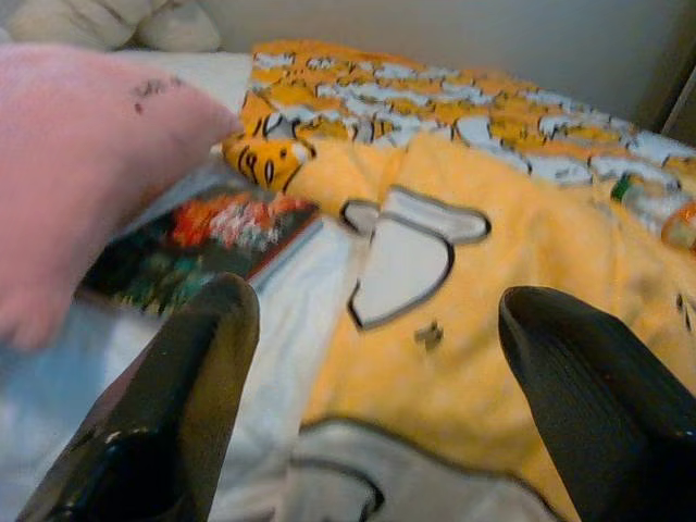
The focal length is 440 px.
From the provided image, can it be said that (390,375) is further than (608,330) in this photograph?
Yes

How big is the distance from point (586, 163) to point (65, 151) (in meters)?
0.678

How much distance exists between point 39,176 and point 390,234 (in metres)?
0.265

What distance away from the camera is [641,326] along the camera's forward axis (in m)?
0.318

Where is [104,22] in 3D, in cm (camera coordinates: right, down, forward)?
(-59.5, -58.0, 106.1)

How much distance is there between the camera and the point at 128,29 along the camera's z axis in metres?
1.111

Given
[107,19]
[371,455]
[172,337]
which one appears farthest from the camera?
[107,19]

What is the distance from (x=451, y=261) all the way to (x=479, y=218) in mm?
58

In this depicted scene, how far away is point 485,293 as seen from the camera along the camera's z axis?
0.338 m

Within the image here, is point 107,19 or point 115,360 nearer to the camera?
point 115,360

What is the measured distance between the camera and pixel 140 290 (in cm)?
34.2

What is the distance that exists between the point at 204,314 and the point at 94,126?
13.18 inches

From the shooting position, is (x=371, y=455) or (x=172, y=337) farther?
(x=371, y=455)

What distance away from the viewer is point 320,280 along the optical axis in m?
0.383

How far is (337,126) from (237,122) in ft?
0.719

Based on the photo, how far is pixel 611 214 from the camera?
508 mm

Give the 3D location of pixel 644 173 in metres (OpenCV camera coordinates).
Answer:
(0.441, -0.130, 0.654)

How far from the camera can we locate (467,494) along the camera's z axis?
1.022 ft

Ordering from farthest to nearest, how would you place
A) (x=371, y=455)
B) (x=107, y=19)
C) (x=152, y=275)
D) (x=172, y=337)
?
(x=107, y=19), (x=152, y=275), (x=371, y=455), (x=172, y=337)

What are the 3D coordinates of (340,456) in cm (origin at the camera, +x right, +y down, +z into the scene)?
(-0.6, 13.1, 29.4)

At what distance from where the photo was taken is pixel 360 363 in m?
0.310

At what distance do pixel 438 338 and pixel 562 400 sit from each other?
9.72 inches

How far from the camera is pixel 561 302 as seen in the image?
87 millimetres
